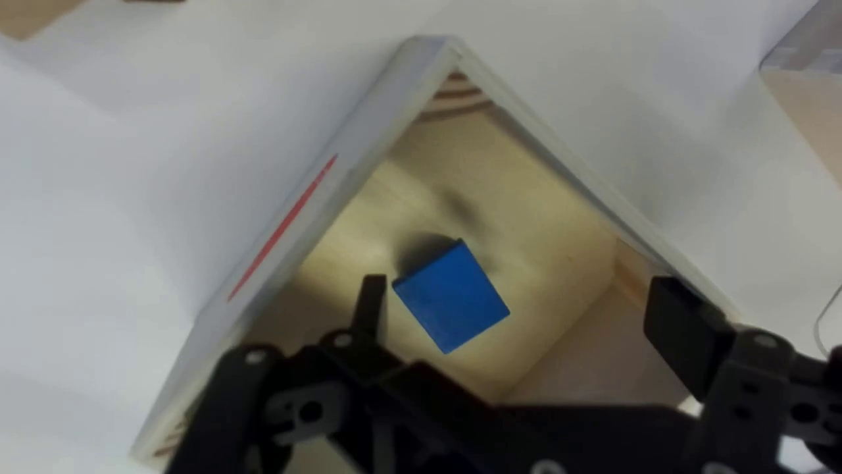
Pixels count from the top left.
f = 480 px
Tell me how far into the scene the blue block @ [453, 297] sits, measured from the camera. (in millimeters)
178 millimetres
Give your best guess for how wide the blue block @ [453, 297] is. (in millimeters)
30 millimetres
